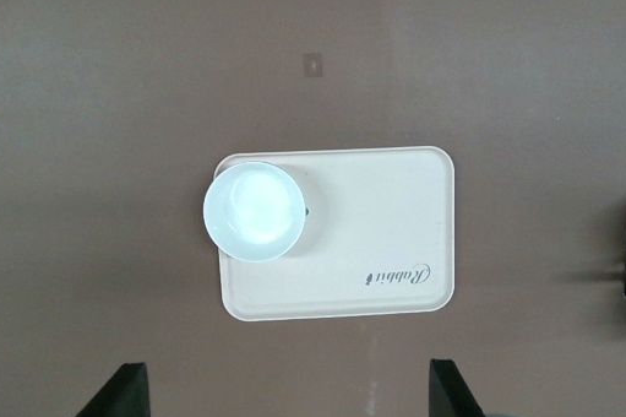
How far should I advance the hand so its fingertips are level with the bowl seen at (252, 204)?
A) 25.0 cm B) 73.7 cm C) 14.5 cm D) 42.9 cm
D)
Right or left: which way to slide the gripper toward the bowl seen at (252, 204)?
A) right B) left
B)
